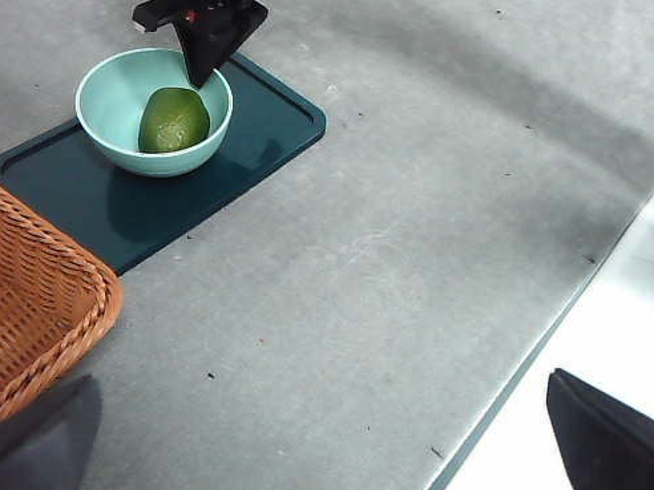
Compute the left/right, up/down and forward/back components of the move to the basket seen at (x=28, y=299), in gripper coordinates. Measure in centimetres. left by 21.1 centimetres, down by 11.5 centimetres, forward by 28.1 centimetres
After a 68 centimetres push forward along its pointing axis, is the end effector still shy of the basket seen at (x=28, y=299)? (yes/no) no
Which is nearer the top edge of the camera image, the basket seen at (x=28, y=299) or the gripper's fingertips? the basket seen at (x=28, y=299)
